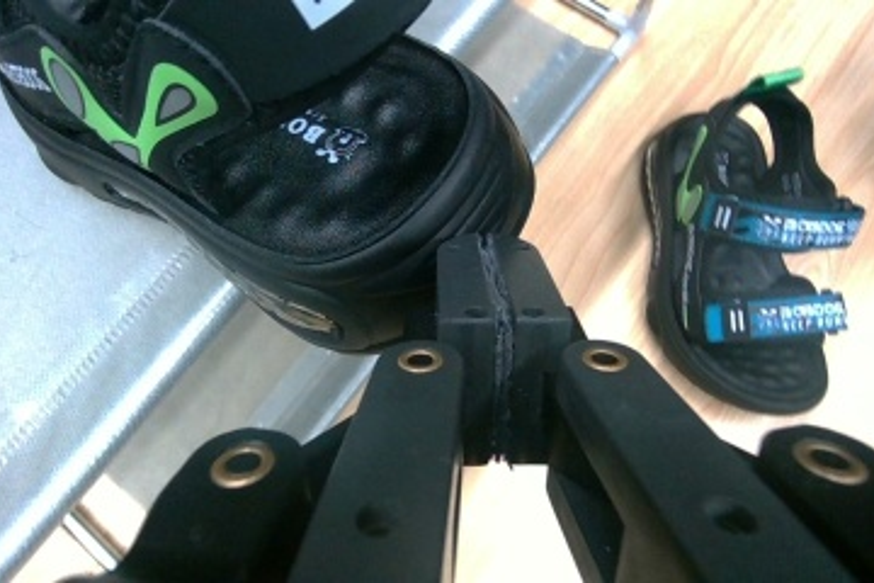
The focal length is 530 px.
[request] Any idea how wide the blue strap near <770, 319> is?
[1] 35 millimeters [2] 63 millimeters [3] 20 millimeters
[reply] [3]
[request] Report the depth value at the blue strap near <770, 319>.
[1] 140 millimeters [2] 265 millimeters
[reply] [2]
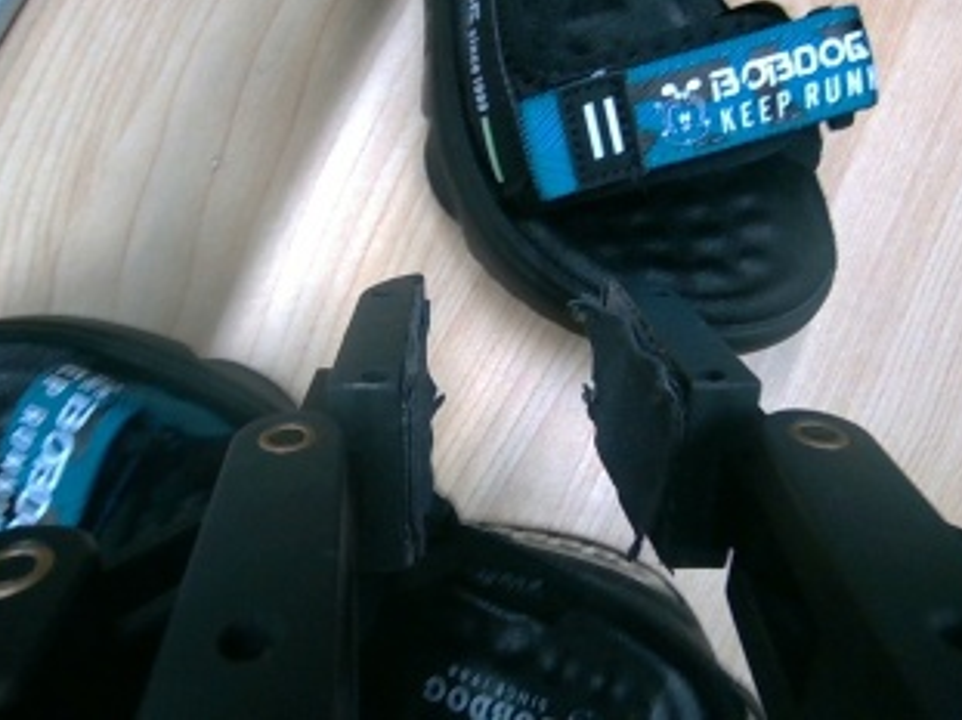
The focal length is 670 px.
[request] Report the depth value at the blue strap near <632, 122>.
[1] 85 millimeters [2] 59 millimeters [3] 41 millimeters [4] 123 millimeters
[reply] [4]
